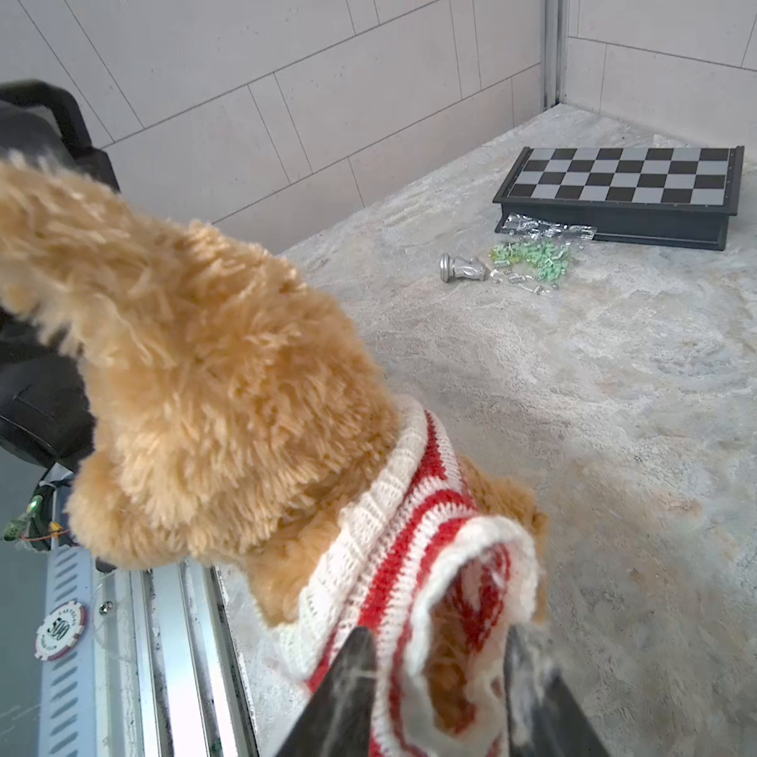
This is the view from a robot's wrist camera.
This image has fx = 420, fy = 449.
Operator: What forward distance along the gripper's pointing direction separates the fingertips from the red-and-white striped sweater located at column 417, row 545?
Robot: 22 mm
Operator: Gripper needs to face the red-and-white striped sweater. What's the shift across and up/down?
Robot: 2 mm left, then 8 mm up
